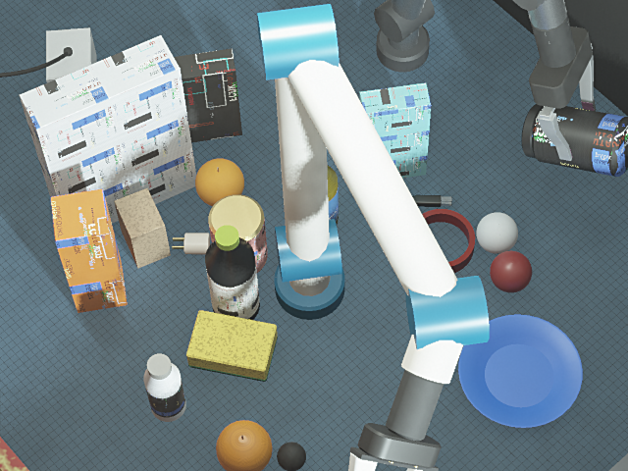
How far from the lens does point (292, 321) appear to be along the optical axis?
2347 mm

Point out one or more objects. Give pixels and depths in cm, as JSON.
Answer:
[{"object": "ball", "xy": [510, 272], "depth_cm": 231.6}]

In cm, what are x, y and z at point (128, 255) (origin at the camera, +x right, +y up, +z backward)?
(-25.6, -2.8, -240.0)

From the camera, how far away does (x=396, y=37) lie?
8.073ft

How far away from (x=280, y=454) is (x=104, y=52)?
0.698 meters

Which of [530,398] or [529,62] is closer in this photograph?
[530,398]

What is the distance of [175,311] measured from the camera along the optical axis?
2.358 meters

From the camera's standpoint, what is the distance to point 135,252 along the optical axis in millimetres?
2351

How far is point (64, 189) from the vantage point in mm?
2296

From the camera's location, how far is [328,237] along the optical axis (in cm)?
222.7

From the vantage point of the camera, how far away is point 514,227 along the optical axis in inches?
92.81

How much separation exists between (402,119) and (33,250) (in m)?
0.543

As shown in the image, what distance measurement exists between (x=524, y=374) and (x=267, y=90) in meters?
0.570

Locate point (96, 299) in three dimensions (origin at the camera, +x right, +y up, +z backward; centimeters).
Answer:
(-29.1, -8.6, -233.4)

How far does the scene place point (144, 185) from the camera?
2.384 metres

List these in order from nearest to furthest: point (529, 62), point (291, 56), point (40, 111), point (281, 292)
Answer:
point (291, 56)
point (40, 111)
point (281, 292)
point (529, 62)

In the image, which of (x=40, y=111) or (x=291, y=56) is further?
(x=40, y=111)

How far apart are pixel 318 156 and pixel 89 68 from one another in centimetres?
35.3
